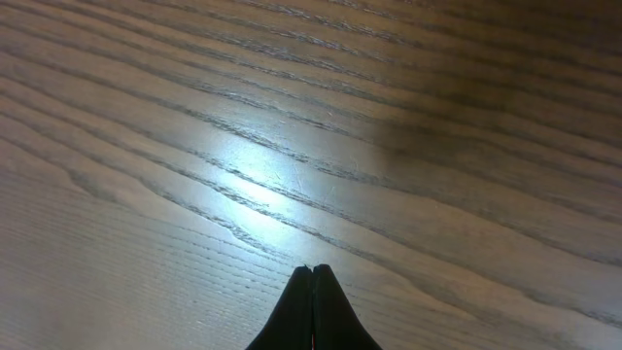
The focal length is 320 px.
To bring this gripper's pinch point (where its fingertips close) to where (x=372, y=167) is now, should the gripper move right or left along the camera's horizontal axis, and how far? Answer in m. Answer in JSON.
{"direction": "right", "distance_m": 0.025}

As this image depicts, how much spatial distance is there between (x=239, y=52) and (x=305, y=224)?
0.076m

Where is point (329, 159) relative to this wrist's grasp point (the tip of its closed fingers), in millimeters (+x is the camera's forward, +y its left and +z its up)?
(31, -9, 40)

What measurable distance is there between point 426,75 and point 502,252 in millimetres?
77

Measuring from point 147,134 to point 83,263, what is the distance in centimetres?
10.9

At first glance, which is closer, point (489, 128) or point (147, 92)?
point (489, 128)

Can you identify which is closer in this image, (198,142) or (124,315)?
(198,142)

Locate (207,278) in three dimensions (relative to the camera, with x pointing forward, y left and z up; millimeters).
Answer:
(170, 54, -57)

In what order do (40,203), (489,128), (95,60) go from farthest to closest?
(40,203), (95,60), (489,128)

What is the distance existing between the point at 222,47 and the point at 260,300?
0.412 feet

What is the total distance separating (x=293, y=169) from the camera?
13.1cm

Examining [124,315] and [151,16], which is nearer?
[151,16]

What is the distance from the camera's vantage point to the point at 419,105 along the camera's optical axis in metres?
0.110

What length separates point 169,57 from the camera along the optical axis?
4.87 inches

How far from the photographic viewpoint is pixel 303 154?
0.417 ft

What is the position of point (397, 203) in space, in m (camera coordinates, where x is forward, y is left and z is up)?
(0.127, -0.036, -0.012)

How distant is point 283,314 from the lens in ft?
0.211

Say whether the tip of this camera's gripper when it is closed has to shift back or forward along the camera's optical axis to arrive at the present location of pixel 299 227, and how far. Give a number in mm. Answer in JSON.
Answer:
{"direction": "forward", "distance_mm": 47}

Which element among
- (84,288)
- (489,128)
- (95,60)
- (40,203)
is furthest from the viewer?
(84,288)

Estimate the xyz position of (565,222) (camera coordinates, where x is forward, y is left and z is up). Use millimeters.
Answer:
(114, -94, -18)

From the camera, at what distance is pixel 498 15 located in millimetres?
94

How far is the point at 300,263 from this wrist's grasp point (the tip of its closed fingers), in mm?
56

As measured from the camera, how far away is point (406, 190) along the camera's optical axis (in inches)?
4.86

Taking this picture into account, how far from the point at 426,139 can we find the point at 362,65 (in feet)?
0.114

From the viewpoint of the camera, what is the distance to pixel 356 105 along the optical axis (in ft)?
0.376

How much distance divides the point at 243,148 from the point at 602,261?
0.145 meters

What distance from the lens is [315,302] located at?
0.235 ft
